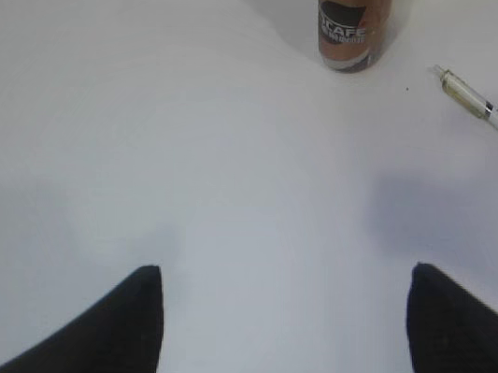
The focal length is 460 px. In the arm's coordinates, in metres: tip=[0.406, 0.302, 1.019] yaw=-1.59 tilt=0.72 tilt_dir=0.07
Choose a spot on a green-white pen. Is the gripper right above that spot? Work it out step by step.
Green-white pen: pixel (453, 84)
Spot straight below the gripper: (302, 328)
Gap right in the picture ~ 0.133 m
Gap up in the picture ~ 0.202 m
Picture right, in the arm's axes = (cos(yaw), sin(yaw)) = (cos(-1.59), sin(-1.59)) = (-0.019, -1.000)
Picture up, in the arm's axes = (-sin(yaw), cos(yaw)) = (1.000, -0.019)
Move = gap right * picture right + gap up * picture up = 0.133 * (-0.019, -1.000) + 0.202 * (1.000, -0.019) = (0.199, -0.137) m
New position = tip + move = (0.406, 0.302) + (0.199, -0.137) = (0.605, 0.165) m
Distance to move = sqrt(0.199**2 + (-0.137)**2) = 0.242 m
Lined up (within 0.02 m)? 0.242 >= 0.02, so no
